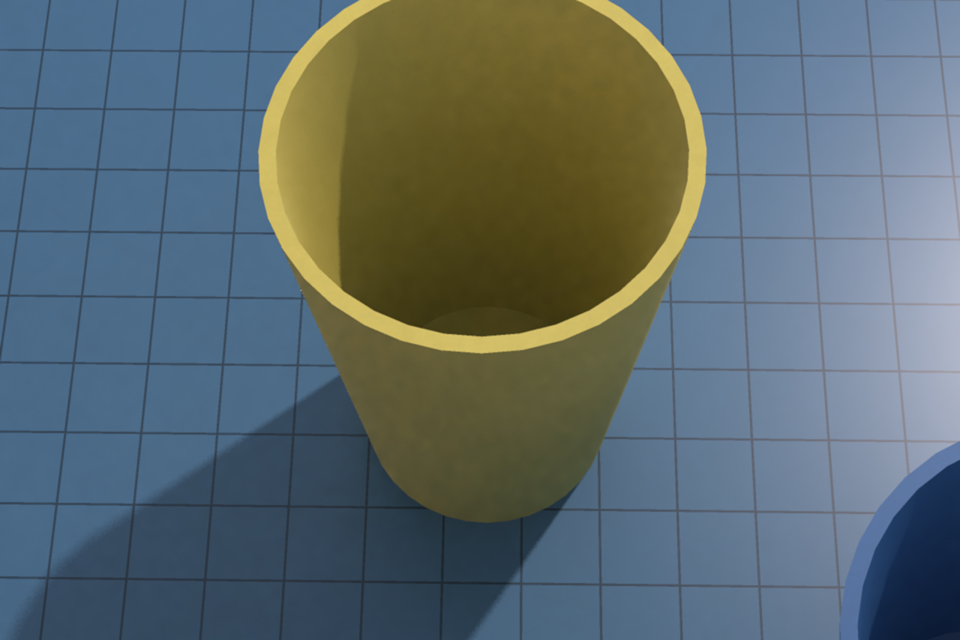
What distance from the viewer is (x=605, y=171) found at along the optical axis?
0.372m

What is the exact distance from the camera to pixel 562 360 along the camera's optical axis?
0.320m

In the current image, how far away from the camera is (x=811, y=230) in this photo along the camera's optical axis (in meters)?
0.447

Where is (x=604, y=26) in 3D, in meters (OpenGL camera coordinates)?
(0.022, 0.053, -0.340)

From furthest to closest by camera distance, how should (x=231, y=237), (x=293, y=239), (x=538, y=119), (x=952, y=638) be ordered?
(x=231, y=237) → (x=952, y=638) → (x=538, y=119) → (x=293, y=239)

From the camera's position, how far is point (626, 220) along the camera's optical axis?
1.223 ft

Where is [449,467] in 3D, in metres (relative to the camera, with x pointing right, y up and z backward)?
(-0.006, -0.029, -0.377)

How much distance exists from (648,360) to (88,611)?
13.6 cm

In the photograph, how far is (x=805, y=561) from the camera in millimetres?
411

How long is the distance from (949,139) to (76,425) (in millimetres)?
218

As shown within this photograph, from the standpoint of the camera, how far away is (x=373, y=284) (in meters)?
0.401

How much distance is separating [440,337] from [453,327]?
0.122 m

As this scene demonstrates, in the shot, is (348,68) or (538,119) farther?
(538,119)

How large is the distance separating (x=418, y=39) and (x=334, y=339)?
59 mm

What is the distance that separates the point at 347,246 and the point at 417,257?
0.104 feet

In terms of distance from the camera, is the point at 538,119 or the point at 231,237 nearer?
the point at 538,119

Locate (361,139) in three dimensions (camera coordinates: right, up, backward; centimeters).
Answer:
(-2.3, 3.5, -36.4)

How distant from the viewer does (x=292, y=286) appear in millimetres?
441

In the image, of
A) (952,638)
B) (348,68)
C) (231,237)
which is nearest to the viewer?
(348,68)

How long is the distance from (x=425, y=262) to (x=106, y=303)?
0.080 m

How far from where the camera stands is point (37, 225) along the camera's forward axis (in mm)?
449

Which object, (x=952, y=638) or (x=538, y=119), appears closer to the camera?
(x=538, y=119)

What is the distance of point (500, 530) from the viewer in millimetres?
414
